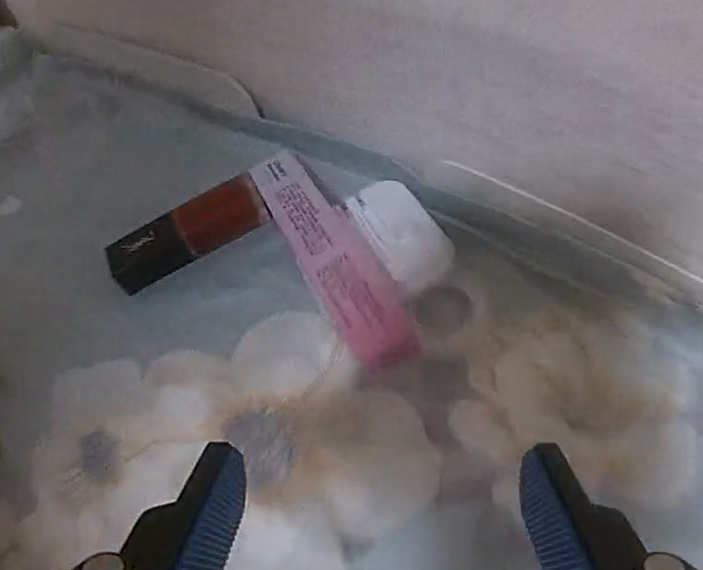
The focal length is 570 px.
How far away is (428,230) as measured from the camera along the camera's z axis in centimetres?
24.2

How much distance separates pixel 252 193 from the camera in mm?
270

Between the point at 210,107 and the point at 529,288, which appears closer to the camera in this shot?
the point at 529,288

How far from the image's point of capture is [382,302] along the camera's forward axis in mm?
236

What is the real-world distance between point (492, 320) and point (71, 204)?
0.25 metres

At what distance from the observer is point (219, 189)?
0.27 metres

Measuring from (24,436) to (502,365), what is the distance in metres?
0.23

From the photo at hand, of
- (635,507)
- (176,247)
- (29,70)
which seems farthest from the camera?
(29,70)

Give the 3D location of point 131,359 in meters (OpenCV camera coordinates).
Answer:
(-0.104, 0.035, 0.255)

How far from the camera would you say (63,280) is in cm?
28.7

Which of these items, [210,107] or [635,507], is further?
[210,107]

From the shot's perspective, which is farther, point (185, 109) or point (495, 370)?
point (185, 109)

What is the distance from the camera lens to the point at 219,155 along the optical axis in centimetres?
31.2

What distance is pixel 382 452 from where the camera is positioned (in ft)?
0.69

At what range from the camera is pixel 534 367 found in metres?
0.22

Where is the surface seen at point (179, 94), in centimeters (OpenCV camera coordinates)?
(-11.1, -12.2, 34.0)

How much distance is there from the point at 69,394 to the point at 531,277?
0.726ft

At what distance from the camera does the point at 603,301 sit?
0.727 ft

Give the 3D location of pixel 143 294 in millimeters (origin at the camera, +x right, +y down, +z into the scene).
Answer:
(-104, 4, 273)

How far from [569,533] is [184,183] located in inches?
10.87

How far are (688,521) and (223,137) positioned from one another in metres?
0.30

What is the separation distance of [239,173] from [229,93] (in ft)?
0.15

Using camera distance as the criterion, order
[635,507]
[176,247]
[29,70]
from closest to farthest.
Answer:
[635,507], [176,247], [29,70]
